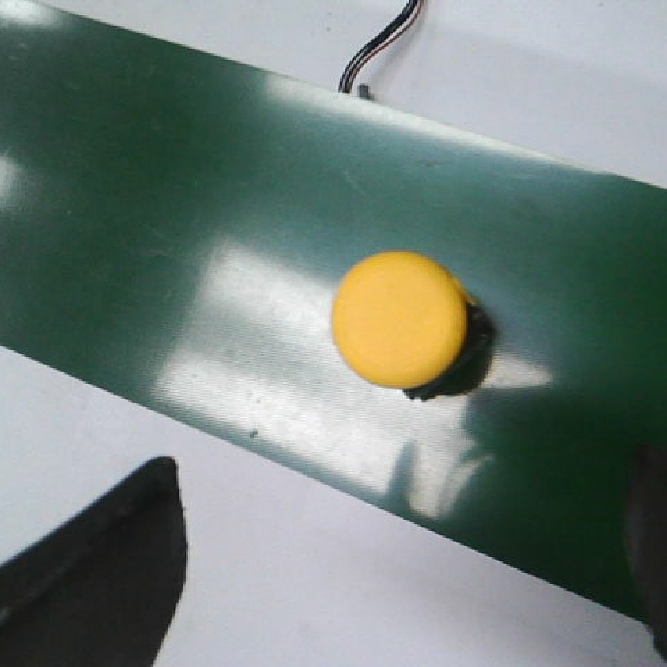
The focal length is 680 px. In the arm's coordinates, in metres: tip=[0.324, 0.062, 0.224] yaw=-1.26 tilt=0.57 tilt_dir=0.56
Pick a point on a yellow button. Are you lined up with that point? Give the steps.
Yellow button: at (400, 306)
Where the gripper would land: (476, 473)
Error right in the picture: about -0.003 m
Error up in the picture: about 0.037 m
Picture right, in the arm's axes = (cos(yaw), sin(yaw)) = (cos(-1.26), sin(-1.26)) = (0.306, -0.952)
Picture up, in the arm's axes = (-sin(yaw), cos(yaw)) = (0.952, 0.306)
Move = error right * picture right + error up * picture up = -0.003 * (0.306, -0.952) + 0.037 * (0.952, 0.306) = (0.034, 0.014) m
Target = tip + move = (0.324, 0.062) + (0.034, 0.014) = (0.358, 0.076) m
Length of the move = sqrt(0.034^2 + 0.014^2) = 0.037 m
Lined up (within 0.02 m)? 0.037 >= 0.02, so no
